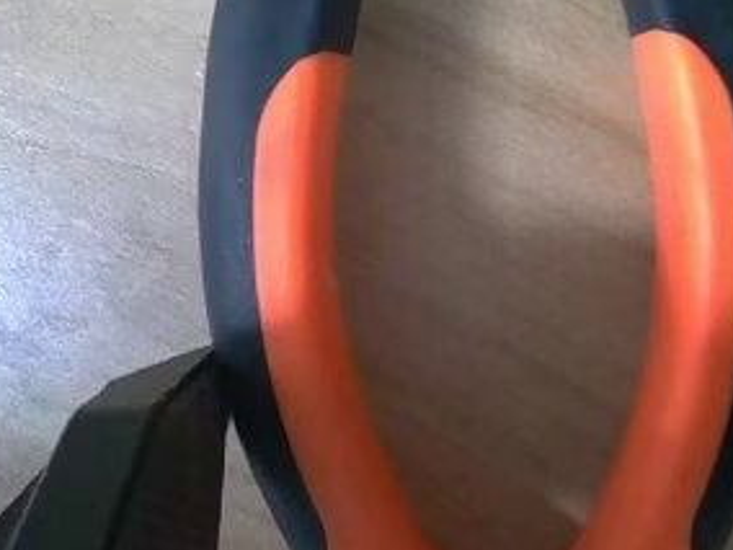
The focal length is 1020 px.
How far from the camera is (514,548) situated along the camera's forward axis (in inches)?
4.44

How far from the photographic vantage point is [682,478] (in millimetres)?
94

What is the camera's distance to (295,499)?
0.319 ft

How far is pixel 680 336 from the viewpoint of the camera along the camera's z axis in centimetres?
9.4

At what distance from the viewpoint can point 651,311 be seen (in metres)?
0.099

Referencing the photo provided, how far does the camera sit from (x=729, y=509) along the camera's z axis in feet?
0.318

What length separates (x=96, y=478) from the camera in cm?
7.4

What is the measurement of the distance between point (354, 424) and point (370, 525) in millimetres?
10

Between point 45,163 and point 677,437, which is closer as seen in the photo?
point 677,437

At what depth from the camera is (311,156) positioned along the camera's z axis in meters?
0.097

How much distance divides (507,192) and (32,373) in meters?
0.059

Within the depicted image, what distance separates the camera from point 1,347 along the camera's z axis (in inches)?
4.73

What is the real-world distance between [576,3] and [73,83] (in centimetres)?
5.6

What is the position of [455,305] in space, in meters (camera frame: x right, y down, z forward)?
(0.010, 0.004, 0.111)

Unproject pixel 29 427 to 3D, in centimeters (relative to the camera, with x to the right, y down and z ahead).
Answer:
(-4.0, 1.8, 12.0)

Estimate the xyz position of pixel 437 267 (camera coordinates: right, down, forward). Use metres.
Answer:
(0.008, -0.001, 0.111)

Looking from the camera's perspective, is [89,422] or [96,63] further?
[96,63]

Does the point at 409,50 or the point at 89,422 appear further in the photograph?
the point at 409,50

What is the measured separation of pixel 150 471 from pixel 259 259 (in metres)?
0.025

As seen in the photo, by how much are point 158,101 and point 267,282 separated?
0.102ft
